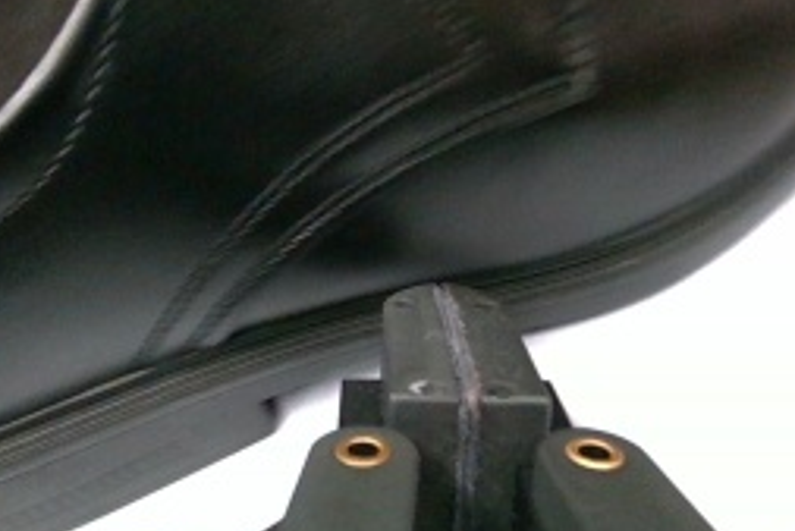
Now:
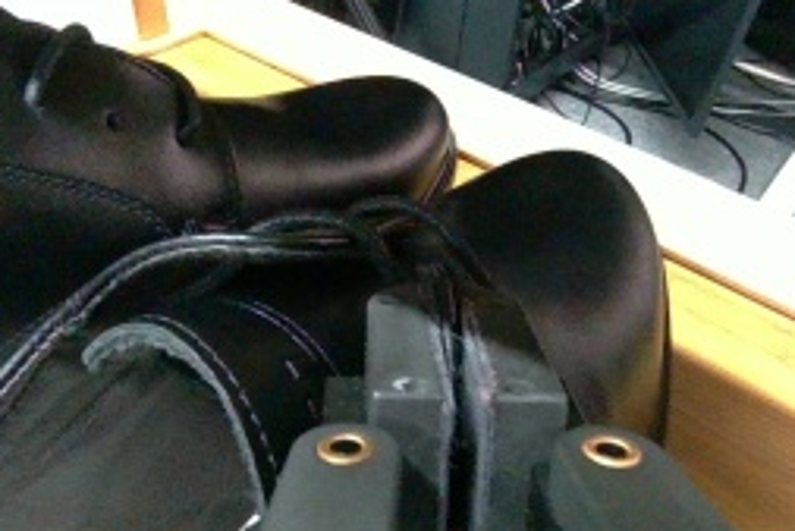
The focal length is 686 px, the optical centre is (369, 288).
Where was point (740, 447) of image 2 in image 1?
out of view
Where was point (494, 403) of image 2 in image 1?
moved
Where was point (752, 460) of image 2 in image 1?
out of view
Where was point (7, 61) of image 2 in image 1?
moved
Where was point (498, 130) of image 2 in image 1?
out of view
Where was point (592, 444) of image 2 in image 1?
on the gripper
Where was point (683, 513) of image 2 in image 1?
on the gripper
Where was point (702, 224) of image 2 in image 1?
out of view
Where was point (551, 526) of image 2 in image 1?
on the gripper
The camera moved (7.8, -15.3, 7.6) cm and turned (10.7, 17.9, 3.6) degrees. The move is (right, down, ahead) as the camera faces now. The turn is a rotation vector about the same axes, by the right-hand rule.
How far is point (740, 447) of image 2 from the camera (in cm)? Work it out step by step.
Match in image 1: out of view, so can't triangulate
Depth by eye ≈ 20.8 cm
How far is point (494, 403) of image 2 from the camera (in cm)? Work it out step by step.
Match in image 1: it moved, so can't triangulate
Depth by eye ≈ 7.7 cm
